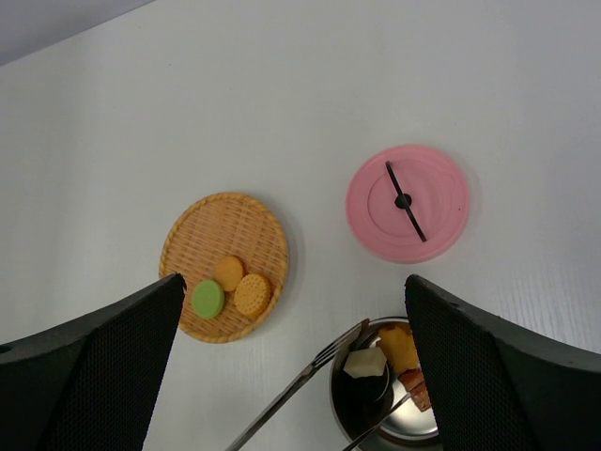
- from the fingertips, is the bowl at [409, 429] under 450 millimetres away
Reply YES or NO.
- YES
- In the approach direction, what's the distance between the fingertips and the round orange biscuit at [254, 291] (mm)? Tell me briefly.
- Looks like 126 millimetres.
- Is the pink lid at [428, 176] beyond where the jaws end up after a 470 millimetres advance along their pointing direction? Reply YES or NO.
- NO
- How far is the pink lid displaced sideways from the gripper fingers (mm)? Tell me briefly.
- 135 millimetres right, more or less.
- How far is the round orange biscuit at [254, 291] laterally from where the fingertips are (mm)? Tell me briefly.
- About 47 millimetres left, I think.
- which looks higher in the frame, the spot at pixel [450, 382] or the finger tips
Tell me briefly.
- The finger tips are higher in the frame.
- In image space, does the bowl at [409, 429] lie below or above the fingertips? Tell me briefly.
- In the picture, the bowl at [409, 429] is below the fingertips.
